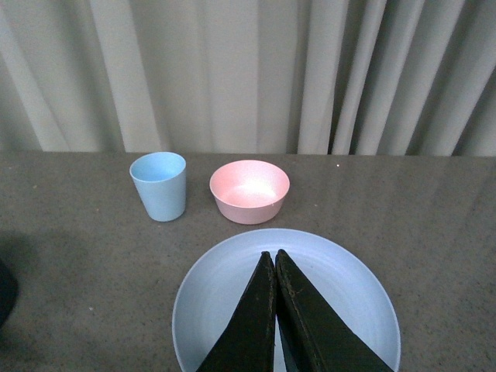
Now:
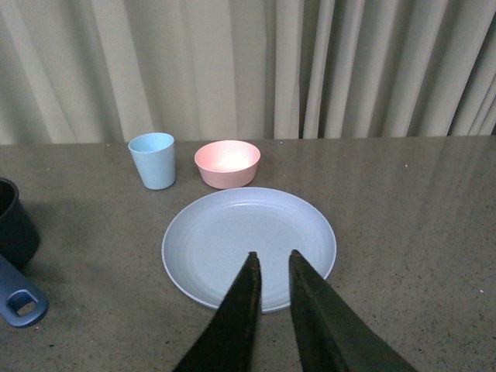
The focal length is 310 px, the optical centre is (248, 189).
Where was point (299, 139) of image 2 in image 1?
[329, 154]
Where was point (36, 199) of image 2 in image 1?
[18, 230]
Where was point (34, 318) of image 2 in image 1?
out of view
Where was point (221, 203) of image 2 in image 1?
[243, 248]
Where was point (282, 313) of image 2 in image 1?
out of view
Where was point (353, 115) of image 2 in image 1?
[393, 128]
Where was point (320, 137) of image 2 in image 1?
[352, 153]
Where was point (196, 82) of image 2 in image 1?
[211, 86]
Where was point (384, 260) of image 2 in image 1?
[454, 341]
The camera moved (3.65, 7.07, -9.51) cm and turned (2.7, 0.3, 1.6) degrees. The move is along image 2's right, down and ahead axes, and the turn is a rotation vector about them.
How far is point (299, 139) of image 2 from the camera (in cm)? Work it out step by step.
Same point in image 1: (329, 154)
Lens distortion: small
Without the rotation = (329, 154) rotated by (-2.7, -0.3, -1.6) degrees = (326, 167)
Parallax in y = 167 − 139 = 28 px
Pixels from centre = 167 − 189 = -22 px
Depth = (focal length × move down − pixels from centre × move ahead) ÷ parallax = (310 × 7.07 − (-22) × (-9.51)) ÷ 28 = (2191.7 − 209.22) ÷ 28 = 1982.48 ÷ 28 = 70.8 cm
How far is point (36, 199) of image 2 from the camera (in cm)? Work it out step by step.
Same point in image 1: (18, 230)
Lens distortion: small
Without the rotation = (18, 230) rotated by (-2.7, -0.3, -1.6) degrees = (15, 252)
Parallax in y = 252 − 199 = 53 px
Pixels from centre = 252 − 189 = 63 px
Depth = (focal length × move down − pixels from centre × move ahead) ÷ parallax = (310 × 7.07 − 63 × (-9.51)) ÷ 53 = (2191.7 − (-599.13)) ÷ 53 = 2790.83 ÷ 53 = 52.7 cm
